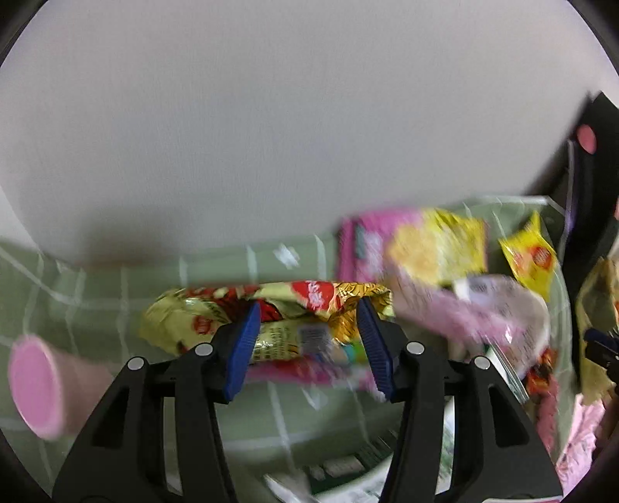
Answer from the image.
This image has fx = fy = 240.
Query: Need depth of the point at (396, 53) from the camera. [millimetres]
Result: 79
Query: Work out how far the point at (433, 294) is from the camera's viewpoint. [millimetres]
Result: 148
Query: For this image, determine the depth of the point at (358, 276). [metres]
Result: 0.166
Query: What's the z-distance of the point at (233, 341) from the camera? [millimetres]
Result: 84
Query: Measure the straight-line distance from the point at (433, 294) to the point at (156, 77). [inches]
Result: 7.9
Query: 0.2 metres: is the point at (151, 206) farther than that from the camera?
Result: No.
